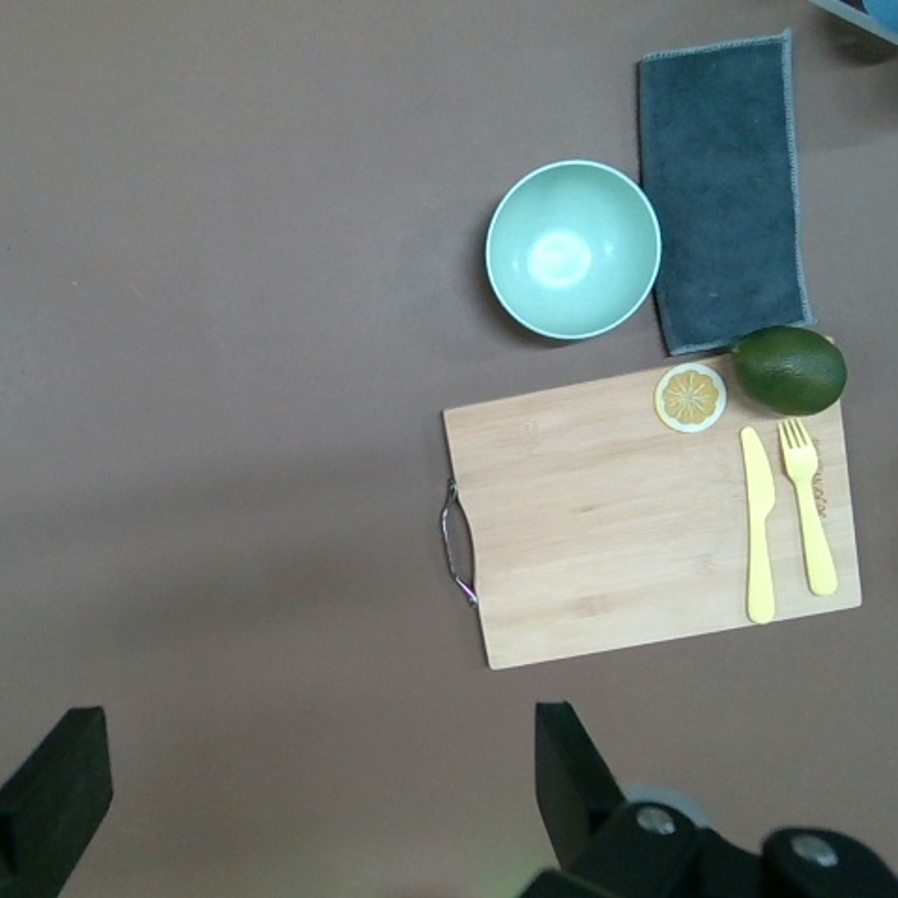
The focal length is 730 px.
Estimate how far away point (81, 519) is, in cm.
64.6
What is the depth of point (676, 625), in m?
0.632
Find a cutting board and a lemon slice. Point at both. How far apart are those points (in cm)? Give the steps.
Cutting board: at (607, 515), depth: about 62.1 cm
Lemon slice: at (691, 393), depth: about 60.2 cm
Difference in the image plane: about 12.2 cm
Depth difference = 62.1 - 60.2 = 1.9 cm
Distance = sqrt(difference in the image plane^2 + depth difference^2) = sqrt(12.2^2 + 1.9^2) = 12.3 cm
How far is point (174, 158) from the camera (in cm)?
60.0
